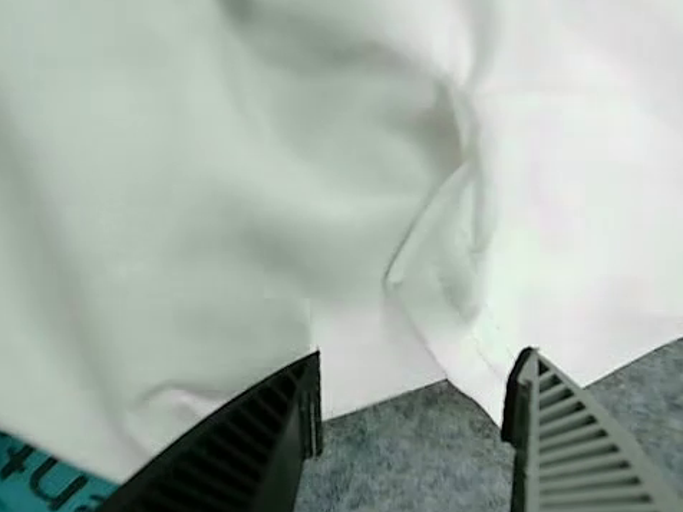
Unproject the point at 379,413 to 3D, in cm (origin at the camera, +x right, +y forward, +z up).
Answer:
(1.2, 20.2, -5.0)

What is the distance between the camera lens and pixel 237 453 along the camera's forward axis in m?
0.097

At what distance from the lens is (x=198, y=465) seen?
0.312ft

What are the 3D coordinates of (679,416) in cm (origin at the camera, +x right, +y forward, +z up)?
(10.5, 19.8, -5.0)

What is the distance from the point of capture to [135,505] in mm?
86

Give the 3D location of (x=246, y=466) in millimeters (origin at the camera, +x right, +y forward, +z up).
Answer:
(-14, 96, -31)

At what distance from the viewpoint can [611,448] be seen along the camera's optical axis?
9.4 cm

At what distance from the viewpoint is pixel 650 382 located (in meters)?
0.196

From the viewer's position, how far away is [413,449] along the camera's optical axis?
20.5 centimetres

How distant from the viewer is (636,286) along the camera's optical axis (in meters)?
0.177

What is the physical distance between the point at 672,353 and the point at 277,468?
0.476ft

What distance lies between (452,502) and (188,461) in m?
0.137

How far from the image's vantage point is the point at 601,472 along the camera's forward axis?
3.50 inches

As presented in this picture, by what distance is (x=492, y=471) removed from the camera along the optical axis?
0.205 meters
